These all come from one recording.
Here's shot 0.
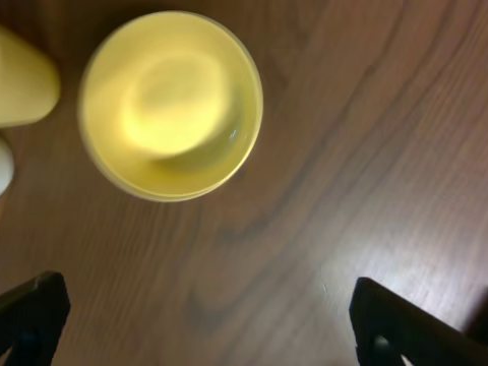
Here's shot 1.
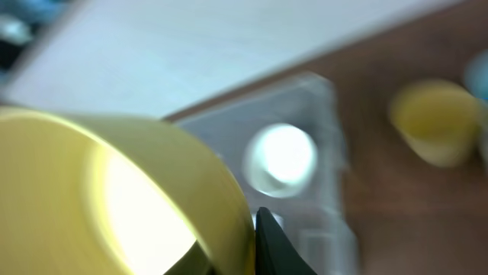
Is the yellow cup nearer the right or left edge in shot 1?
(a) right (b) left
a
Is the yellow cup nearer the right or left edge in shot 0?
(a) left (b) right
a
